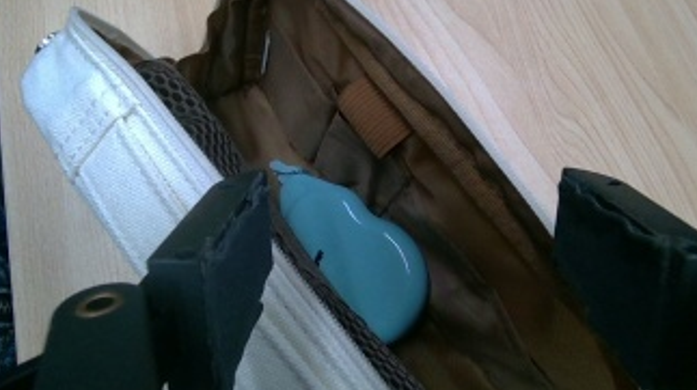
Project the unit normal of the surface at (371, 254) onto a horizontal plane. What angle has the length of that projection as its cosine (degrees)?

roughly 62 deg

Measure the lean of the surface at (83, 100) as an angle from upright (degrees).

roughly 61 deg

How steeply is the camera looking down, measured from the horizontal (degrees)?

roughly 71 deg

